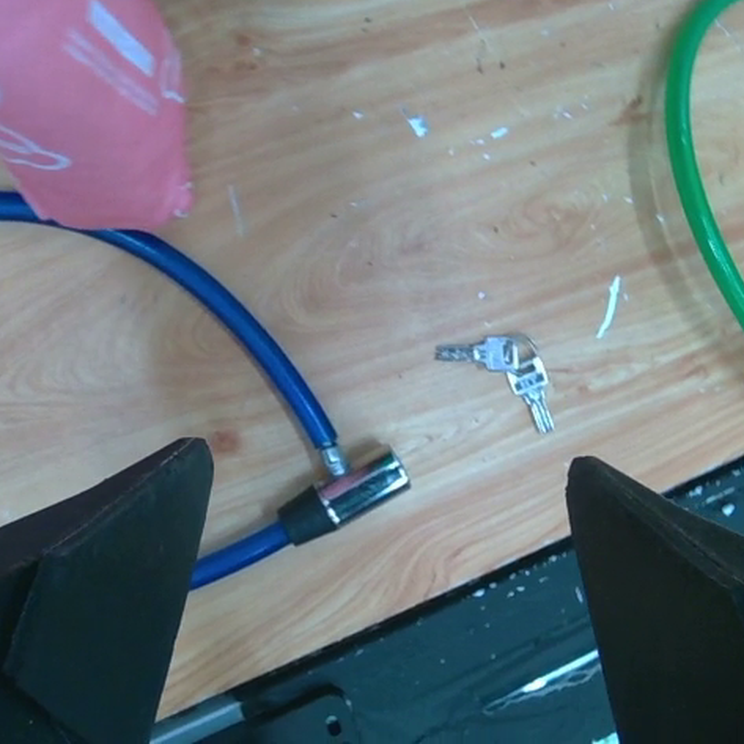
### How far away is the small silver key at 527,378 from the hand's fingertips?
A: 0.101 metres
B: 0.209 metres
B

